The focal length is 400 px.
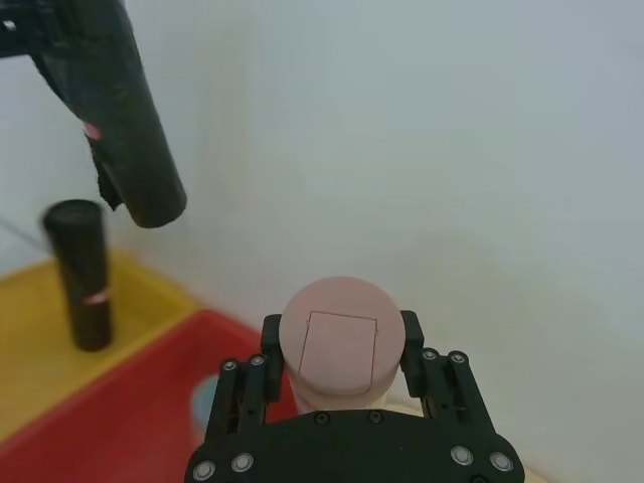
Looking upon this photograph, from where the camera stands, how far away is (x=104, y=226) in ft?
1.216

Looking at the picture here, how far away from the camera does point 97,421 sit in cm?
33.2

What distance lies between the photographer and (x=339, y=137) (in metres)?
0.309

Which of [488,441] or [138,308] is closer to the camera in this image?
[488,441]

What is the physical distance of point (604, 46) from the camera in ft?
0.689

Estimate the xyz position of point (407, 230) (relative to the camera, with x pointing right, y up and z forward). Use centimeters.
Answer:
(6.5, 0.8, 30.9)

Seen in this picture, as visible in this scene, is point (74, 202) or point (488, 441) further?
point (74, 202)

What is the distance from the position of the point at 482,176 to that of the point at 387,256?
0.098 metres

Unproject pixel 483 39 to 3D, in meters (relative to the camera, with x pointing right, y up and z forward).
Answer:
(0.097, 0.123, 0.238)

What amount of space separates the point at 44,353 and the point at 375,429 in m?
0.424

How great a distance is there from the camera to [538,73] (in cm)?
23.0

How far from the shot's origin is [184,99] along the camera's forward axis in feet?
1.198

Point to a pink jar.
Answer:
[341,352]

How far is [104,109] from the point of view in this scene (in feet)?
0.632

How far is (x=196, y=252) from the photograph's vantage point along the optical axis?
43.7cm

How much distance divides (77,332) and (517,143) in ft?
1.431

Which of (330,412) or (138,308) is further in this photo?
(138,308)

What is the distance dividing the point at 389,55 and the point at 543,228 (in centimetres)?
15.5
